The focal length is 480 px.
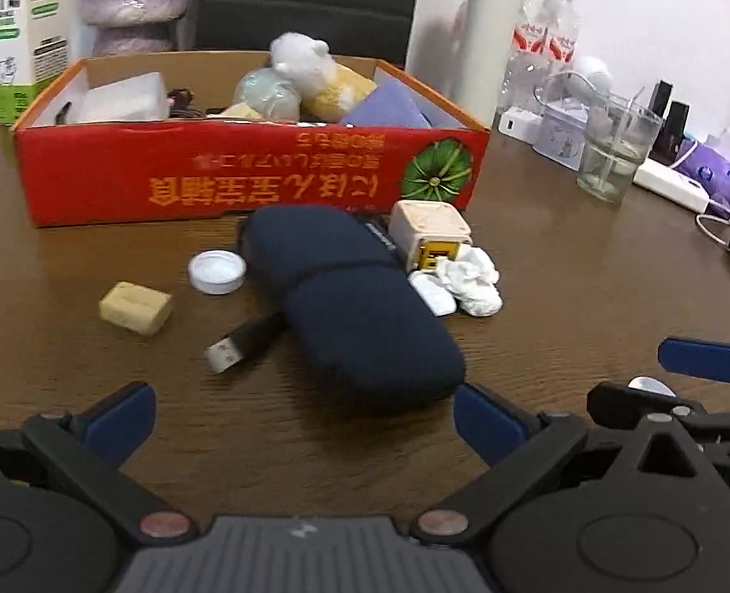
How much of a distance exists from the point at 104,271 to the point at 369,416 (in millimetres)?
167

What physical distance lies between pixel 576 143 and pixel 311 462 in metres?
0.488

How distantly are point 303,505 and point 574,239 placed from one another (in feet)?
1.037

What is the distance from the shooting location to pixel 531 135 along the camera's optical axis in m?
0.561

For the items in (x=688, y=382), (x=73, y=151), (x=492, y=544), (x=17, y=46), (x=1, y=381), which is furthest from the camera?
(x=17, y=46)

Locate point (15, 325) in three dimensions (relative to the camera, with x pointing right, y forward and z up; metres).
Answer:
(-0.176, 0.194, -0.018)

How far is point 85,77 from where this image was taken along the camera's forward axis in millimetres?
371

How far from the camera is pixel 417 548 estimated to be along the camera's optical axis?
0.057 metres

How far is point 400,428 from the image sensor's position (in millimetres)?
200

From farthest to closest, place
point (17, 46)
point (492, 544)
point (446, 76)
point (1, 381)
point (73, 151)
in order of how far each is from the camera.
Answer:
1. point (446, 76)
2. point (17, 46)
3. point (73, 151)
4. point (1, 381)
5. point (492, 544)

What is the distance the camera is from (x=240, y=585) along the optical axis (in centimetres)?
4.8

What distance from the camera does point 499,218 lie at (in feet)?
1.229

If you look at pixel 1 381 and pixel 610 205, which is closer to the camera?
pixel 1 381

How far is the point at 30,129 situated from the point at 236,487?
22.8cm

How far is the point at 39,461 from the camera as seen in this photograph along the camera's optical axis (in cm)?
7.2

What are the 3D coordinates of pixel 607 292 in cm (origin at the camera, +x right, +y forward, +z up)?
(18.0, 31.9, 0.1)

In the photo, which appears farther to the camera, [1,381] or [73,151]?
[73,151]

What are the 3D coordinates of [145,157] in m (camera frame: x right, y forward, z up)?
(-0.129, 0.251, 0.082)

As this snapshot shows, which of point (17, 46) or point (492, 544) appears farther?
point (17, 46)

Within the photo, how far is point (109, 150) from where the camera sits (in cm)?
23.9

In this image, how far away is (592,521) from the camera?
0.059 metres

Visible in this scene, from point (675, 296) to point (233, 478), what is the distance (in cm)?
36.1

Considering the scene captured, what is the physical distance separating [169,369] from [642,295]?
333mm
